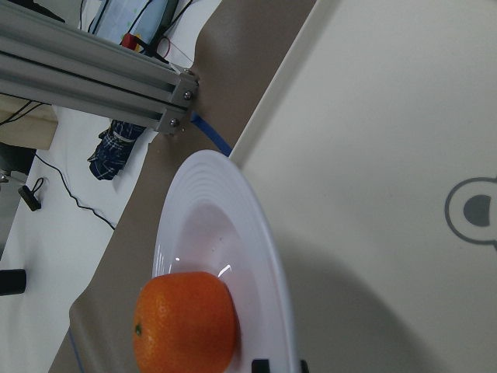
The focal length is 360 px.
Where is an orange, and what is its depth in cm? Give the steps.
Position in the image: (185, 316)
Edge pixels: (133, 322), (236, 322)
Apparent span = 236 − 133 = 103 px
Real span ≈ 5.5 cm
Depth = focal length × real span ÷ apparent span = 360 × 5.5 ÷ 103 = 19.2 cm
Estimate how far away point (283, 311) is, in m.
0.118
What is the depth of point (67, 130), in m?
0.943
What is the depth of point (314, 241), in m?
0.259
